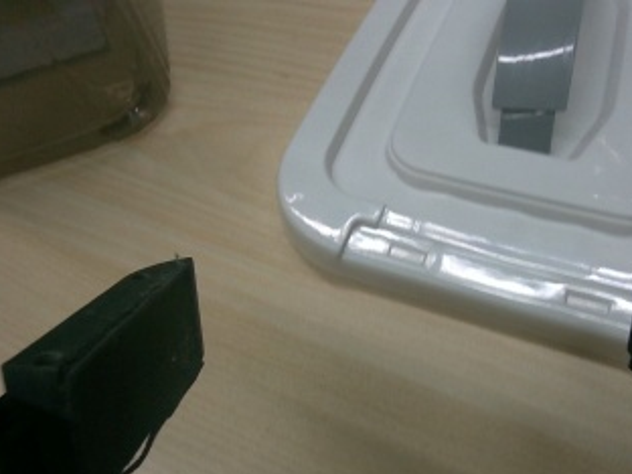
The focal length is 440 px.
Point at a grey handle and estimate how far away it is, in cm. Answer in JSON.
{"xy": [533, 65], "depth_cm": 14.4}
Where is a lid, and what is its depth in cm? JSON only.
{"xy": [554, 152], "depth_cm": 15.6}
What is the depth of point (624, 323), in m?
0.120
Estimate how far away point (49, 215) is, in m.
0.176
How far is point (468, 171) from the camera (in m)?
0.150
